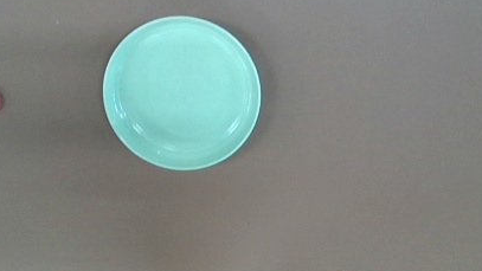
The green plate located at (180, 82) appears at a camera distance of 59.4 cm.
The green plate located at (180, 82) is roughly 19.8 cm across.
